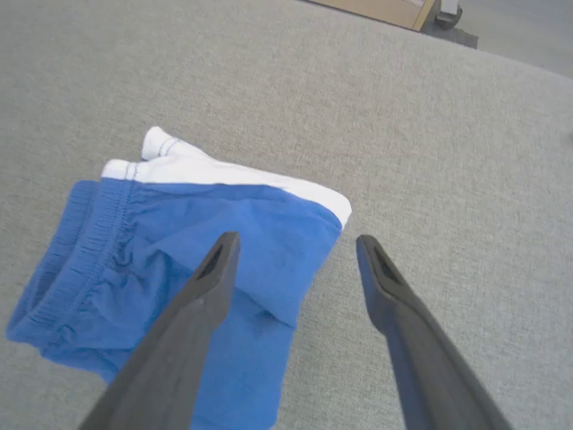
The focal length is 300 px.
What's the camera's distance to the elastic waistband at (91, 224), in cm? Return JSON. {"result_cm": 16.7}
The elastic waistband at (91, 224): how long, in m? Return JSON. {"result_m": 0.097}
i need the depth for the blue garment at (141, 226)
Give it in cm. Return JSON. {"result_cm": 17.4}
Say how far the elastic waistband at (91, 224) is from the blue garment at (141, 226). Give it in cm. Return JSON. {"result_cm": 2.7}
